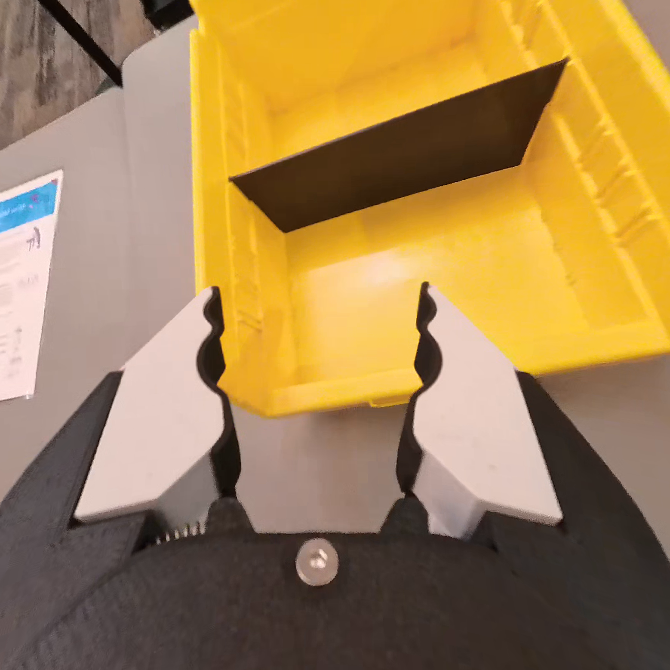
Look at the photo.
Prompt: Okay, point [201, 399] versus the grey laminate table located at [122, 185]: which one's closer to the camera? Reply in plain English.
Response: Point [201, 399] is the nearer one.

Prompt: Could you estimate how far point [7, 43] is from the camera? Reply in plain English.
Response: About 189.0 centimetres.

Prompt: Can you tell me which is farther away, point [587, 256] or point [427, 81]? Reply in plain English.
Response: Point [427, 81] is deeper.

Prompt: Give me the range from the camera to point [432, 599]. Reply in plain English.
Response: Roughly 4.8 centimetres.

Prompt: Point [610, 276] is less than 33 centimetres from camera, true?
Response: Yes

